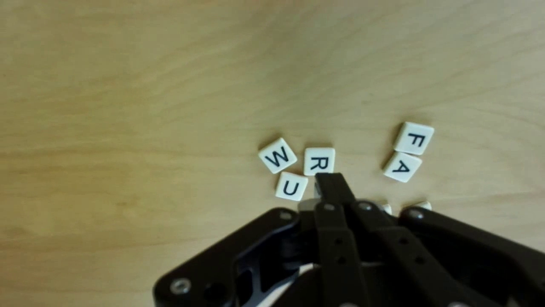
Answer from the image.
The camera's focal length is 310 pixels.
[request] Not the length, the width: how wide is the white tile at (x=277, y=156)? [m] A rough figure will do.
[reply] That'd be about 0.02 m.
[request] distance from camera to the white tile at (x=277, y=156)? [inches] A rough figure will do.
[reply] 8 in from the camera.
